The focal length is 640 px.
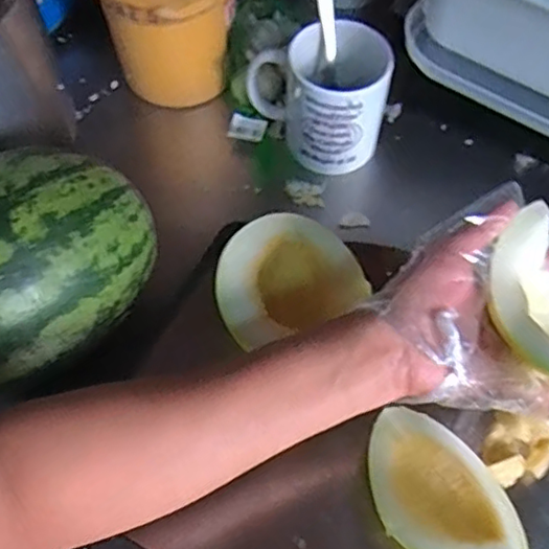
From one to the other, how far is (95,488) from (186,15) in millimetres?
375

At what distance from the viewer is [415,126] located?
1.929 ft

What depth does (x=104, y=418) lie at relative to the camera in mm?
308

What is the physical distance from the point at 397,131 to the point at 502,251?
0.26m

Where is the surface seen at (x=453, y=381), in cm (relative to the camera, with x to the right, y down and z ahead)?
(9.2, 5.5, 32.5)

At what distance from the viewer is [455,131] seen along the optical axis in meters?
0.58

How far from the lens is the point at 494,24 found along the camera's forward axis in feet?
1.48

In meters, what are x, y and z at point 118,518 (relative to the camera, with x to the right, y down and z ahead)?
(-0.078, 0.122, 0.315)

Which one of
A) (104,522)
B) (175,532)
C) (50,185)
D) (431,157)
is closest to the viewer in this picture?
(104,522)

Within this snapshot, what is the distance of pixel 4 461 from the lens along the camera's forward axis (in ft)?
0.93

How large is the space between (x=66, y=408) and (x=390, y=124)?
0.41 meters

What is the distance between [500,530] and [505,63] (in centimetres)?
32.3

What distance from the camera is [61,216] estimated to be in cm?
37.8

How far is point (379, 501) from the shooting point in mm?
363

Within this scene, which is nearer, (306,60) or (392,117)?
(306,60)

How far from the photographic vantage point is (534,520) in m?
0.39

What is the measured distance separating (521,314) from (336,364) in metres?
0.11

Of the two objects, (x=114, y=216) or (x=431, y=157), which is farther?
(x=431, y=157)

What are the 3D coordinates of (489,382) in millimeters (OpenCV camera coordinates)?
(112, 56, 328)

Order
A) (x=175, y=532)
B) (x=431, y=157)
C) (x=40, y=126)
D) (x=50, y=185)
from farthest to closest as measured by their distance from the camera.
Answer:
(x=431, y=157), (x=40, y=126), (x=175, y=532), (x=50, y=185)

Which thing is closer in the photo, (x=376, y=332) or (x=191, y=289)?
(x=376, y=332)

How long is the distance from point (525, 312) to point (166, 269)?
0.963 ft

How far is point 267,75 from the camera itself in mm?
575
